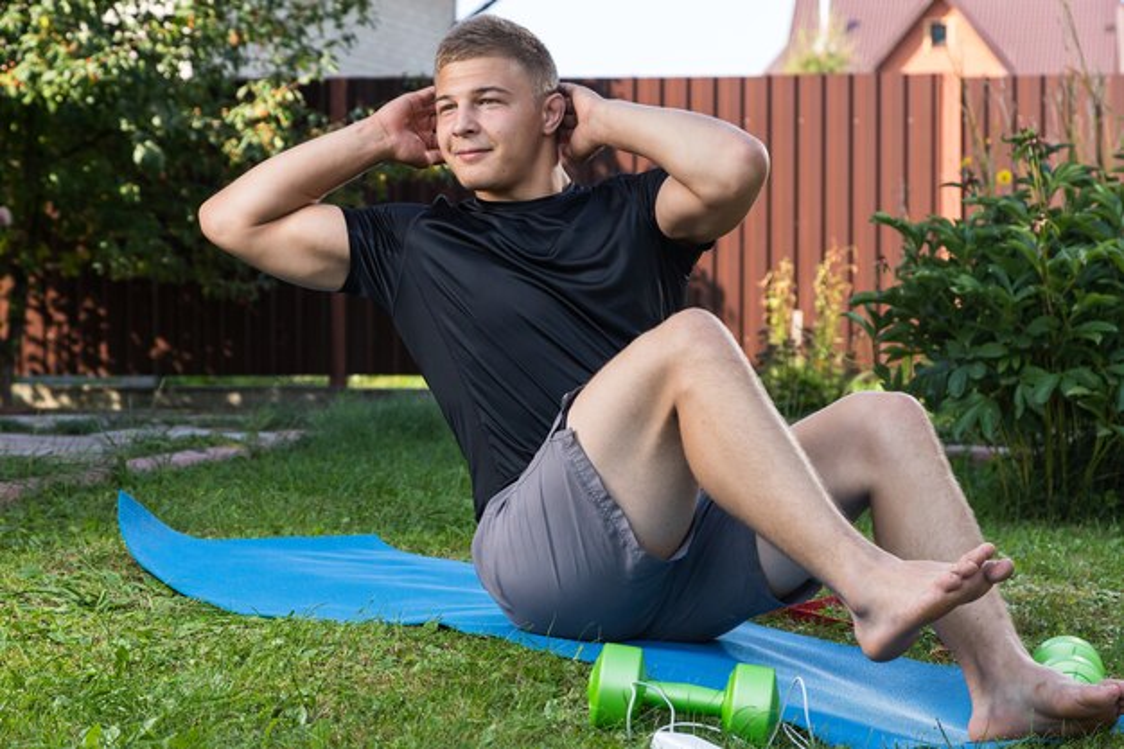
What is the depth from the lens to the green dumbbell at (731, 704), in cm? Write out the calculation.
Edge pixels: (588, 682), (779, 705)
Physical size across the line of sight ≈ 28.4 cm
Size in pixels = sqrt((779 - 588)^2 + (705 - 682)^2) = 192 px
Focal length ≈ 1440 px
Distance from the camera = focal length * physical size / size in pixels = 1440 * 28.4 / 192 = 213.0 cm
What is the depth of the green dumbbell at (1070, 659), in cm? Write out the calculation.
Edge pixels: (1037, 646), (1107, 677)
Physical size across the line of sight ≈ 12.6 cm
Size in pixels = sqrt((1107 - 1037)^2 + (677 - 646)^2) = 77 px
Distance from the camera = focal length * physical size / size in pixels = 1440 * 12.6 / 77 = 235.6 cm
